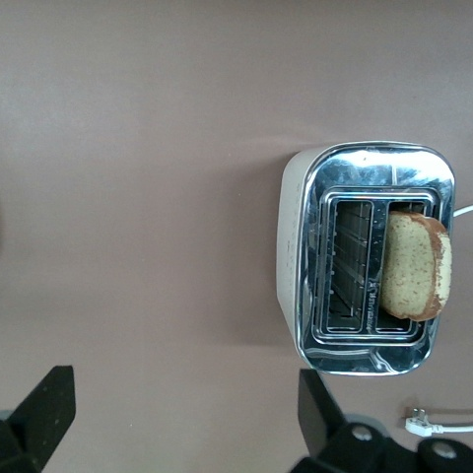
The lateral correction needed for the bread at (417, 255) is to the right.
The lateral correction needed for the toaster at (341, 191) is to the right.
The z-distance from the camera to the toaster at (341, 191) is 0.372 m.
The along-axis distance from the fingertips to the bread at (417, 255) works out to 0.197 m.
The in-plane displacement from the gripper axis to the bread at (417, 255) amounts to 0.204 m to the right and 0.020 m up.
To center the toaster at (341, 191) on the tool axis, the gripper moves 0.136 m to the right and 0.080 m up.
